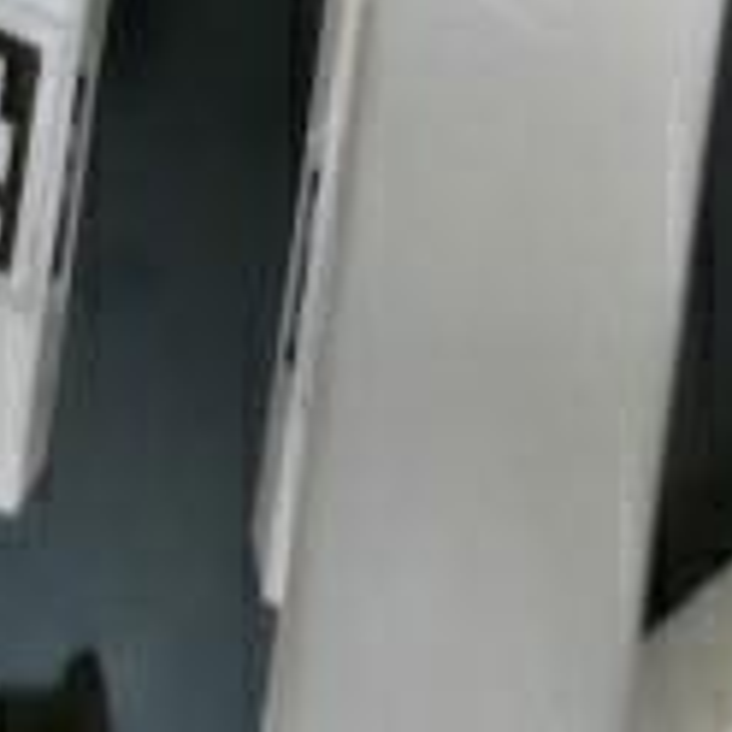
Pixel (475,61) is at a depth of 8.5 centimeters.
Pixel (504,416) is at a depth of 8.6 centimeters.
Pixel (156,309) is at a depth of 20.2 centimeters.
